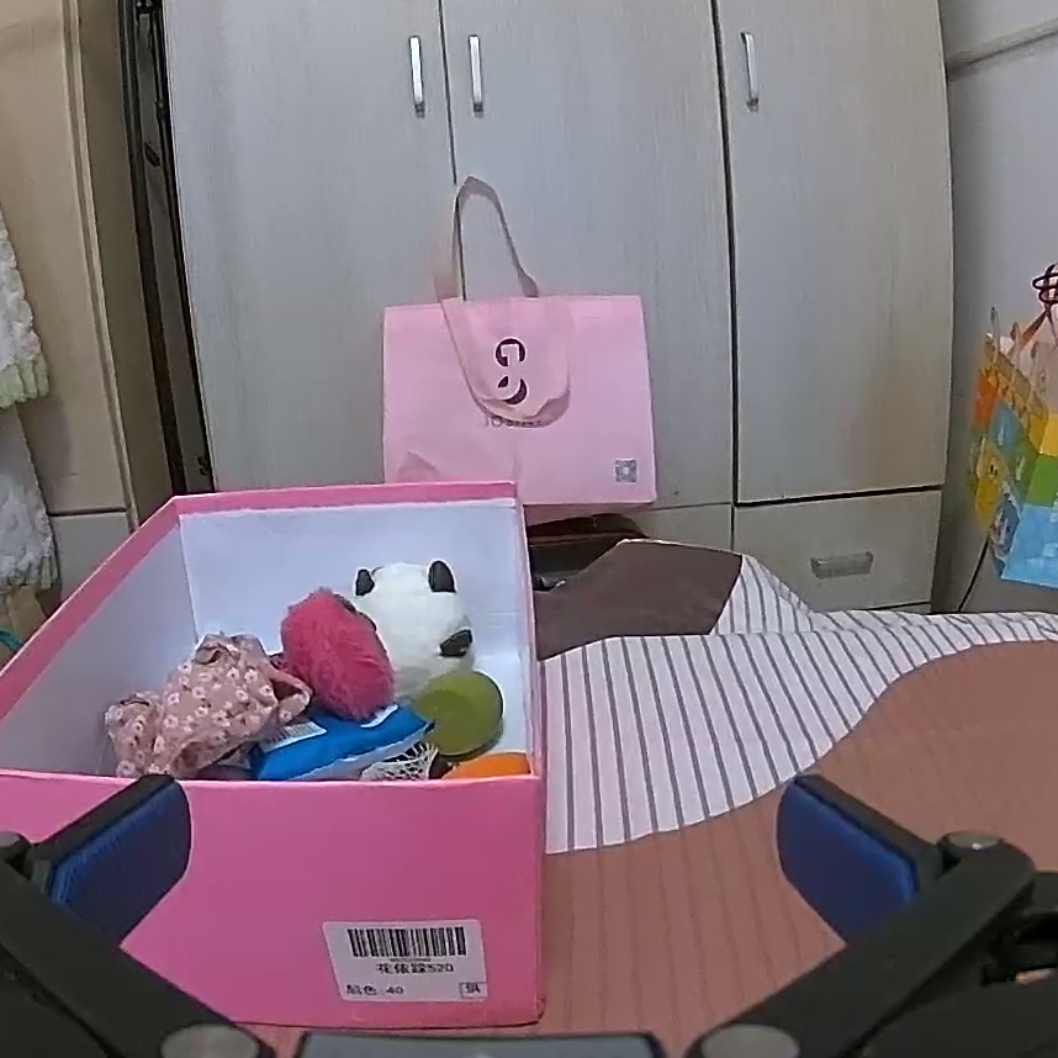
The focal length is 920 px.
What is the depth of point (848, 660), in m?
0.51
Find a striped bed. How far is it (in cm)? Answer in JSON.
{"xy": [934, 783], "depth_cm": 39.3}
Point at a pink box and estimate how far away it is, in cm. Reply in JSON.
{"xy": [268, 894], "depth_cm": 25.8}
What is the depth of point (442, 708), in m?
0.42
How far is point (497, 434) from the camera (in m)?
1.03
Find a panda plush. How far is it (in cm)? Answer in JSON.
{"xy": [416, 617], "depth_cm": 46.0}
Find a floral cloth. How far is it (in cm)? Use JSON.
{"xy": [200, 715], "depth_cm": 35.4}
